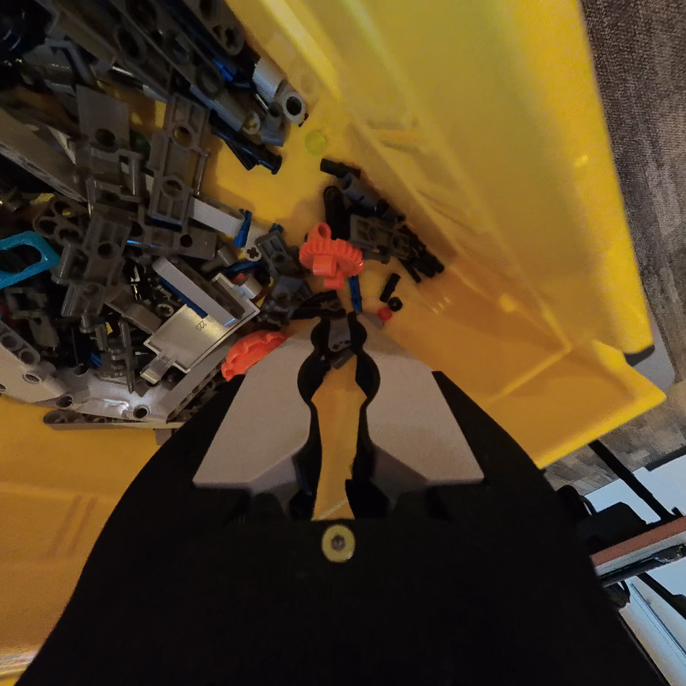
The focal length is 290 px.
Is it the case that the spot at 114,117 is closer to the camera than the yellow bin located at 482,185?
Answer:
No
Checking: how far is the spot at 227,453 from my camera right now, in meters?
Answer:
Maybe 0.070 meters.
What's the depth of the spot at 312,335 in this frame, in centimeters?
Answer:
Roughly 11.7 centimeters.
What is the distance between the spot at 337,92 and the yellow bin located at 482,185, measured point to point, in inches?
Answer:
It's about 1.7 inches.
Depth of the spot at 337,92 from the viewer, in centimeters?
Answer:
It's roughly 6.7 centimeters from the lens.
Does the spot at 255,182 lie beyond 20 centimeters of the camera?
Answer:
No
